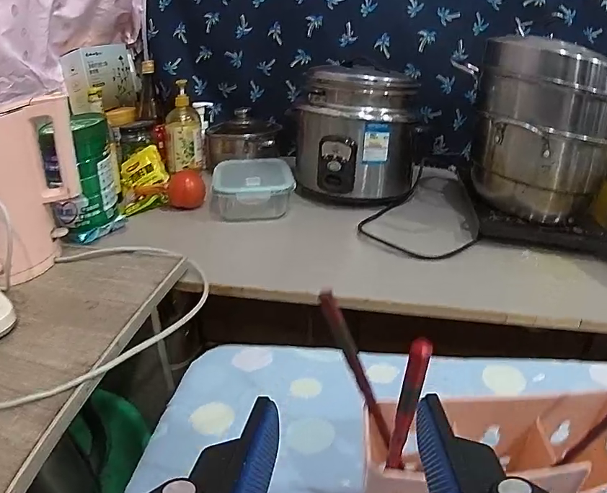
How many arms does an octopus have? An octopus has eight arms.
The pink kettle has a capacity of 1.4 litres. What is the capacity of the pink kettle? The pink kettle has a capacity of 1.4 litres.
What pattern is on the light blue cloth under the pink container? Polka dots
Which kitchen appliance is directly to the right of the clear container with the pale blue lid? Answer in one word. Cooker
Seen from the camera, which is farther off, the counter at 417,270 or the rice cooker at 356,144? rice cooker
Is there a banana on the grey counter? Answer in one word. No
